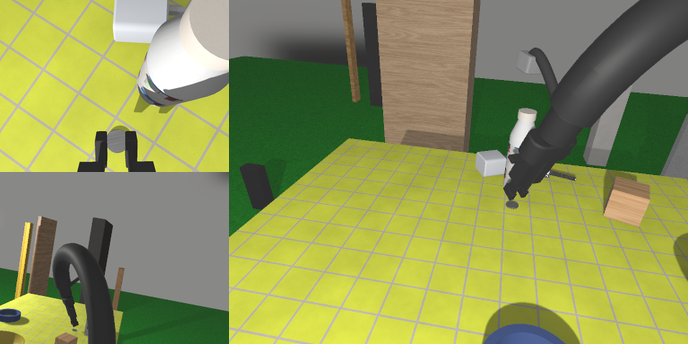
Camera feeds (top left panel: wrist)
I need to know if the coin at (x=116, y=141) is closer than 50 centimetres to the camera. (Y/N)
Y

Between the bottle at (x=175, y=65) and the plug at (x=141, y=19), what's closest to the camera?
bottle

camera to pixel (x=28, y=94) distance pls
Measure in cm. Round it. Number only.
22

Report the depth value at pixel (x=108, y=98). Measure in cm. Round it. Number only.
21

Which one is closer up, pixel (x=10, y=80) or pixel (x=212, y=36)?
pixel (x=212, y=36)

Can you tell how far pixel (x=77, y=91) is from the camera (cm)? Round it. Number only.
21

